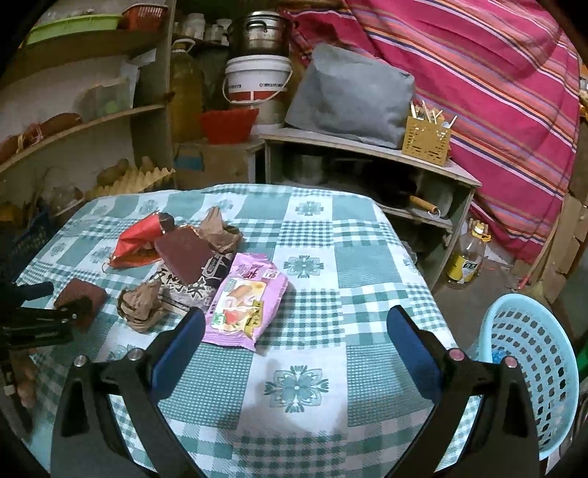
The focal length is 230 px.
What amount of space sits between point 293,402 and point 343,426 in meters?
0.043

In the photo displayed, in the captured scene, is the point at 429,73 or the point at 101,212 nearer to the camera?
the point at 101,212

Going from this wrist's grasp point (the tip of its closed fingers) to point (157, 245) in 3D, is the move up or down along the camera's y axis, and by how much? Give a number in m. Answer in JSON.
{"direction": "up", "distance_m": 0.032}

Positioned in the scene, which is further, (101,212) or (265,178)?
(265,178)

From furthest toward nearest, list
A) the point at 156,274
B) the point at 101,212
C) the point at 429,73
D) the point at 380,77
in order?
the point at 429,73 → the point at 380,77 → the point at 101,212 → the point at 156,274

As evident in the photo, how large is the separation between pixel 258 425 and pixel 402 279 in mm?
225

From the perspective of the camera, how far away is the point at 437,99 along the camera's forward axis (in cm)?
69.6

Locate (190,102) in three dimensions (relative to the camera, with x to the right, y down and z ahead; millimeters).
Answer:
(-445, -592, 760)

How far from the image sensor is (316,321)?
209mm

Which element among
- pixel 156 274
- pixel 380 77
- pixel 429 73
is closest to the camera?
pixel 156 274

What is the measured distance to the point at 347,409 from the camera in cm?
13.5

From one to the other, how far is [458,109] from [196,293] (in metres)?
1.147

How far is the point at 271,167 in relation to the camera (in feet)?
2.626

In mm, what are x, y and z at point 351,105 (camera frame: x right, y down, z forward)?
(194, -467, 662)

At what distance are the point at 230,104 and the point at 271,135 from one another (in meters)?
0.335

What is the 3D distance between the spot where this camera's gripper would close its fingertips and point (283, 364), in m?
0.079

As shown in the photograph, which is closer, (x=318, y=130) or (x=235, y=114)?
(x=235, y=114)

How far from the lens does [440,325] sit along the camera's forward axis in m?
0.195

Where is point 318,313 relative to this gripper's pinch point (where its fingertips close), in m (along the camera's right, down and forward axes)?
(0.023, 0.035, 0.089)

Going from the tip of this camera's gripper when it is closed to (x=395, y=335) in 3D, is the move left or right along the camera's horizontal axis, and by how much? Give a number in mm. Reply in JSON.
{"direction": "right", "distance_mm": 48}

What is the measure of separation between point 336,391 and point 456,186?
2.563 feet

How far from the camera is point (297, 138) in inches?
27.25

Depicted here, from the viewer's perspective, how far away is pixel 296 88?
2.904 feet

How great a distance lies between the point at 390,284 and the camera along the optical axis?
0.250 meters

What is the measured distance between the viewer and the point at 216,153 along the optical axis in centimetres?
68.7

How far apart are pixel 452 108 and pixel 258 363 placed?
44.46 inches

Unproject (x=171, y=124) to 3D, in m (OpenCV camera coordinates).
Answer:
(-0.468, -0.445, 0.684)
